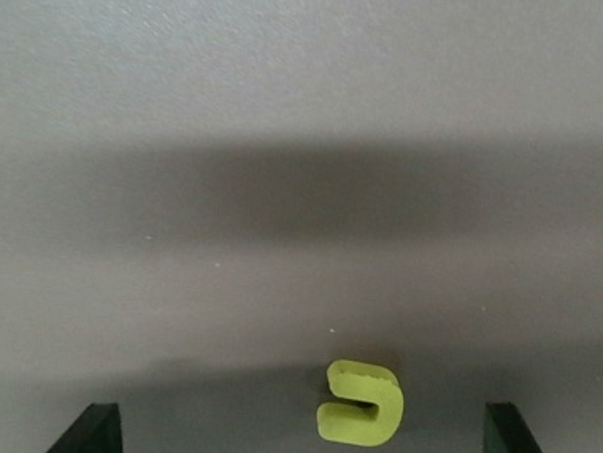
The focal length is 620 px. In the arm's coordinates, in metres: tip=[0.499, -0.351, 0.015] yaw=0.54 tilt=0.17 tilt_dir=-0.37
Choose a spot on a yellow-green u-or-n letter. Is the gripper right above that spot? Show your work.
Yellow-green u-or-n letter: at (359, 404)
Going straight down, the gripper lands at: (300, 369)
Error right in the picture ≈ 0.017 m
Error up in the picture ≈ -0.012 m
Picture right, in the arm's axes = (cos(yaw), sin(yaw)) = (cos(0.54), sin(0.54)) = (0.858, 0.514)
Picture up, in the arm's axes = (-sin(yaw), cos(yaw)) = (-0.514, 0.858)
Move = error right × picture right + error up × picture up = 0.017 × (0.858, 0.514) + (-0.012) × (-0.514, 0.858) = (0.021, -0.002) m
New position = tip + move = (0.499, -0.351) + (0.021, -0.002) = (0.520, -0.353) m
Distance to move = √(0.021² + (-0.002)²) = 0.021 m
Lined up (within 0.02 m)? 0.021 ≥ 0.02, so no
